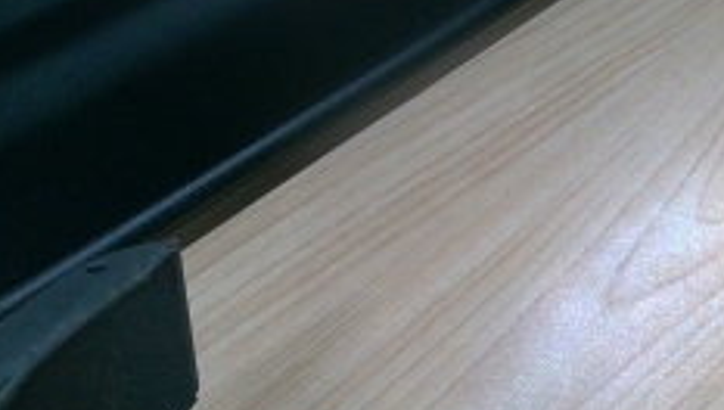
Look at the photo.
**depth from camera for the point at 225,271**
Roughly 21.2 centimetres

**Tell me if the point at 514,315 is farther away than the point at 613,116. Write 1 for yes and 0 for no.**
0

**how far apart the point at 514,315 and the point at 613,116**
Roughly 8.5 centimetres

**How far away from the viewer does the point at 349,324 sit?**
Roughly 19.2 centimetres

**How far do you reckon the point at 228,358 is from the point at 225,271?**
Roughly 3.0 centimetres

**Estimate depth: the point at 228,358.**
Roughly 19.2 centimetres

